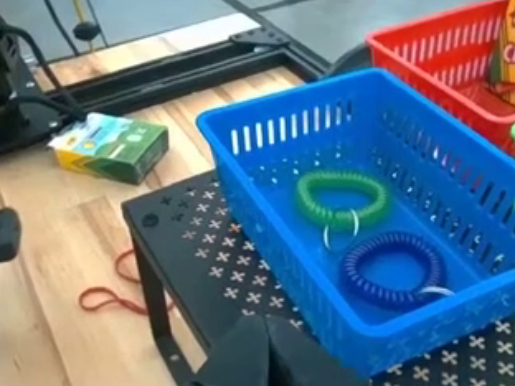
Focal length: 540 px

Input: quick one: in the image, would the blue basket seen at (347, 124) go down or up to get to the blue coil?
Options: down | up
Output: down
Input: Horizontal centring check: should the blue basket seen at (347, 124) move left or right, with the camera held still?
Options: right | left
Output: left
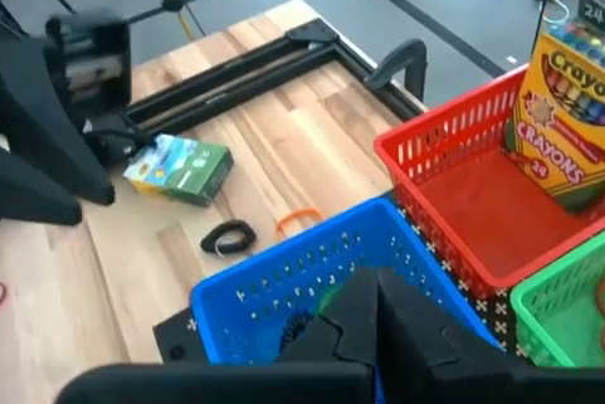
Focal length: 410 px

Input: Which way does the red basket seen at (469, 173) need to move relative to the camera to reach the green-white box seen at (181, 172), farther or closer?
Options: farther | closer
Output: farther
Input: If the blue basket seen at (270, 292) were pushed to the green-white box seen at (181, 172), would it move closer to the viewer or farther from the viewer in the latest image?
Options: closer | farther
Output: farther
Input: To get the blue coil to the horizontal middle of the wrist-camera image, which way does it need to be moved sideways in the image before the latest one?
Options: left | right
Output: left
